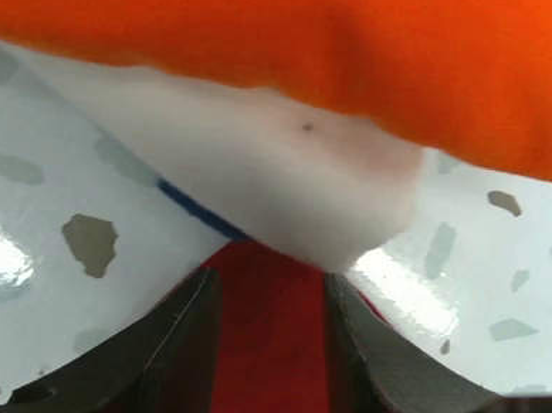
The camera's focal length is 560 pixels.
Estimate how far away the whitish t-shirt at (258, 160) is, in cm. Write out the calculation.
Actual size ≈ 8.2 cm
Edges: (36, 74), (409, 219)
Apparent size = √((409 − 36)² + (219 − 74)²) = 400 px
Distance = focal length × actual size ÷ apparent size = 560 × 8.2 ÷ 400 = 11.5 cm
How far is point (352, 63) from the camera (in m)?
0.09
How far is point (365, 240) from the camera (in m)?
0.12
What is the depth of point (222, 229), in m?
0.17
